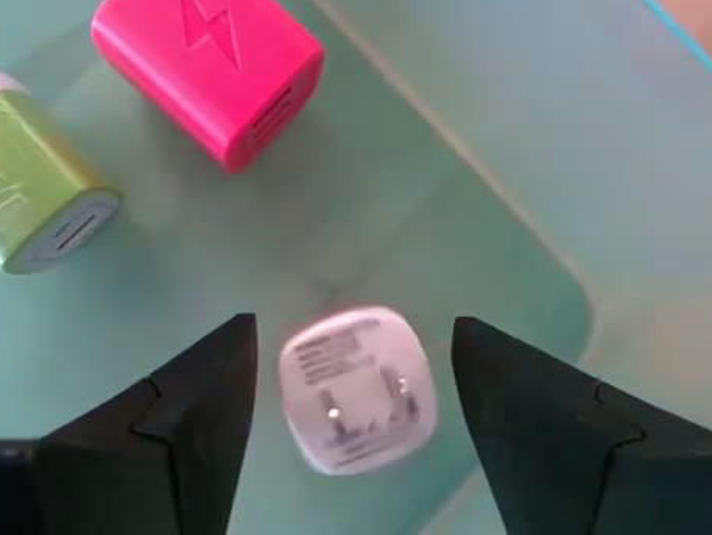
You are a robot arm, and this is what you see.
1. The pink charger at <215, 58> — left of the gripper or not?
Yes.
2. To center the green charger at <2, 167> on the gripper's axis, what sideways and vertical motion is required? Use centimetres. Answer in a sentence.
Aligning the claw with the green charger at <2, 167> in gripper coordinates takes 7.6 centimetres left and 3.7 centimetres up.
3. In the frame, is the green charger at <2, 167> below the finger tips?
No.
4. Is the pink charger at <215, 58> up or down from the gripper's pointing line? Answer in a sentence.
In the tool frame, pointing straight at the pink charger at <215, 58> requires the gripper to move up.
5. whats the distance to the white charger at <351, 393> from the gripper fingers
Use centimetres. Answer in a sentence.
The straight-line distance between the gripper tips and the white charger at <351, 393> is 1.0 centimetres.
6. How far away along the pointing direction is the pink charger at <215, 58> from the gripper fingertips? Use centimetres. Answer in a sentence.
The axial distance from the jaws to the pink charger at <215, 58> is 2.1 centimetres.
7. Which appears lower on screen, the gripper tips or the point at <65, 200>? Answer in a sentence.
The gripper tips are lower in the picture.
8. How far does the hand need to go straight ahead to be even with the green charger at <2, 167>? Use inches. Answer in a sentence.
The forward offset of the green charger at <2, 167> from the gripper's fingertips along the tool axis is 0.4 inches.
